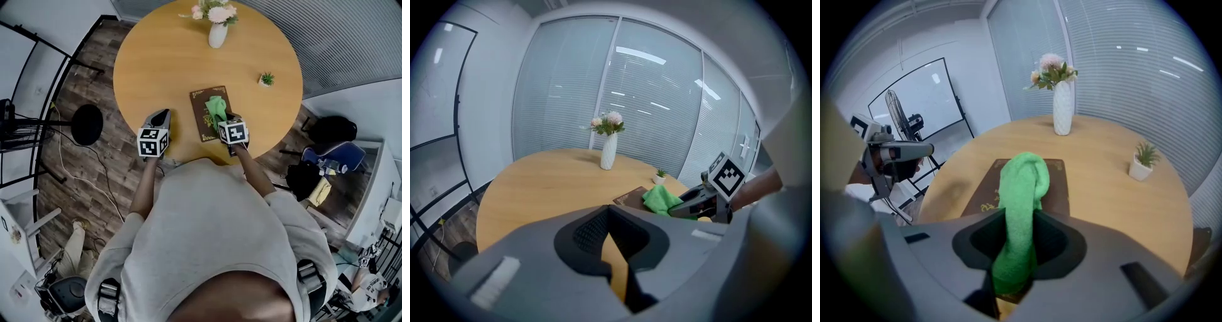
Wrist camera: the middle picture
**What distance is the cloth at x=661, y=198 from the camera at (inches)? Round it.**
9 in.

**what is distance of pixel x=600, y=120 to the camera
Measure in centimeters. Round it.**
42 cm.

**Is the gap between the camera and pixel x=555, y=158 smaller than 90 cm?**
Yep.

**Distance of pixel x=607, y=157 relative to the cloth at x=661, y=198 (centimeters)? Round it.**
32 cm.

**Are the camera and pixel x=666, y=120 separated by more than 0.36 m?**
Yep.

